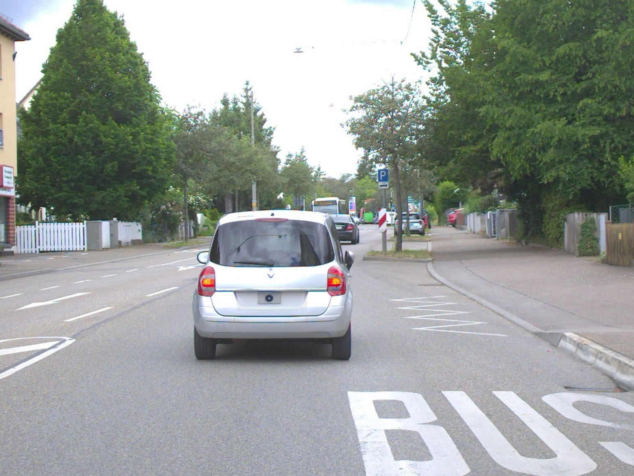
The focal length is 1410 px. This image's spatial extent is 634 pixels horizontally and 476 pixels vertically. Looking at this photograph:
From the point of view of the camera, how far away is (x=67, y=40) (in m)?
66.5

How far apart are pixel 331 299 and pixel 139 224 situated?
183 feet

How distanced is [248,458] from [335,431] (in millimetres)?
1223

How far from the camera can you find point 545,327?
61.3 feet

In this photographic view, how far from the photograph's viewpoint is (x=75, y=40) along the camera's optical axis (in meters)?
66.3

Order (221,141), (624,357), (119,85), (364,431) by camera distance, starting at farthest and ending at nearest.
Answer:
(221,141) → (119,85) → (624,357) → (364,431)

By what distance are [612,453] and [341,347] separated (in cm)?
550

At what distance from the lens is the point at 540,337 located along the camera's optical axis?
17.8 metres

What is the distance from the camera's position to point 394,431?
1001 centimetres

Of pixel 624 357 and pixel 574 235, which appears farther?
pixel 574 235

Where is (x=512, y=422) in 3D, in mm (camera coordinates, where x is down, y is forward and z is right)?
(1355, 10437, 1443)

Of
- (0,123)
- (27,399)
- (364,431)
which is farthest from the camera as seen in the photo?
(0,123)

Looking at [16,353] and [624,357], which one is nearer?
[624,357]

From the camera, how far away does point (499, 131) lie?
4554 centimetres

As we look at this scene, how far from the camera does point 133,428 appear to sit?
10.1 meters

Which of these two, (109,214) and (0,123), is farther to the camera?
(109,214)

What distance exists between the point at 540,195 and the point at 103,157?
75.3ft

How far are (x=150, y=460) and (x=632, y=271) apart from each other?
957 inches

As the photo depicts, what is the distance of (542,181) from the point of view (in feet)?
151

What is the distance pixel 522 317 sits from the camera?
66.9 feet

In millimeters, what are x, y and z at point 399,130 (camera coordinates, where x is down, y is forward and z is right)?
(-3308, 43833, 2575)

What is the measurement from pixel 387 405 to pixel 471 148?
32550 mm

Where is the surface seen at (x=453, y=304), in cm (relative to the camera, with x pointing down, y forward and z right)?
(111, 2378, 230)
